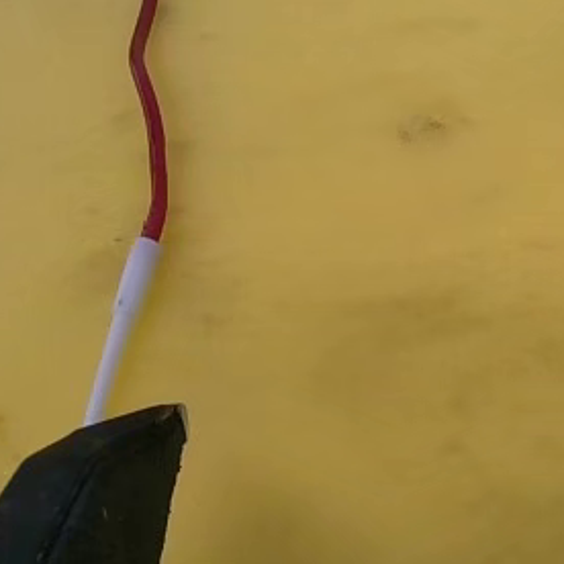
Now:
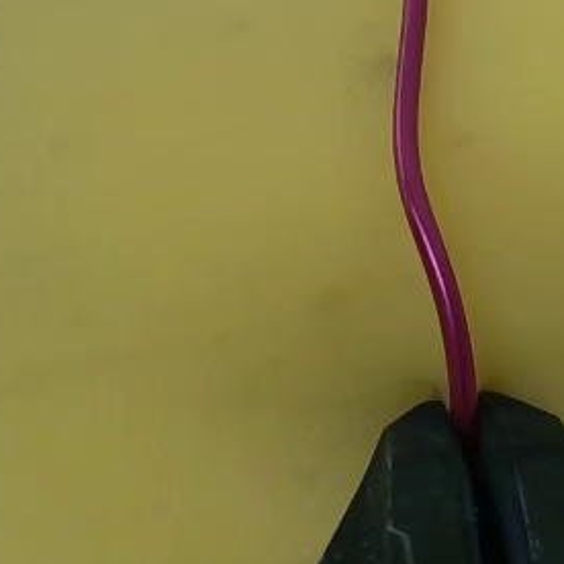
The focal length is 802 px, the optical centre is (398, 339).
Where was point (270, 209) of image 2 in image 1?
[103, 84]
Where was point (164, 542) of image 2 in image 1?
[22, 265]
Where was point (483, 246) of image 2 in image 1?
[235, 79]
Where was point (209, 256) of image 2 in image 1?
[62, 113]
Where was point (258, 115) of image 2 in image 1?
[97, 42]
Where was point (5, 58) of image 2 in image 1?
out of view
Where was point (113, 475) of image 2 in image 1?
out of view
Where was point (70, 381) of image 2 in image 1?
out of view
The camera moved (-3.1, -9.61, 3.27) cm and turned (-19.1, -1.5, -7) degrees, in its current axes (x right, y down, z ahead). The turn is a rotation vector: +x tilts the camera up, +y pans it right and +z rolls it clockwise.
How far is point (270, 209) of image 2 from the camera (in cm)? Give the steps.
Same point in image 1: (103, 84)
Lens distortion: small
Corrected for the turn = (103, 84) rotated by (19.1, 1.5, 7) degrees = (129, -297)
Parallax in y = -297 - 209 = -506 px
Pixels from centre = -297 - 339 = -636 px
Depth = (focal length * move down - pixels from centre * move ahead) / parallax = (802 * (-9.61) - (-636) * 3.27) / (-506) = (-7707.22 - (-2079.72)) / (-506) = -5627.5 / (-506) = 11.1 cm
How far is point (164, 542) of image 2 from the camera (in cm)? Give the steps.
Same point in image 1: (22, 265)
Lens distortion: small
Corrected for the turn = (22, 265) rotated by (19.1, 1.5, 7) degrees = (40, -72)
Parallax in y = -72 - 542 = -614 px
Pixels from centre = -72 - 339 = -411 px
Depth = (focal length * move down - pixels from centre * move ahead) / parallax = (802 * (-9.61) - (-411) * 3.27) / (-614) = (-7707.22 - (-1343.97)) / (-614) = -6363.25 / (-614) = 10.4 cm
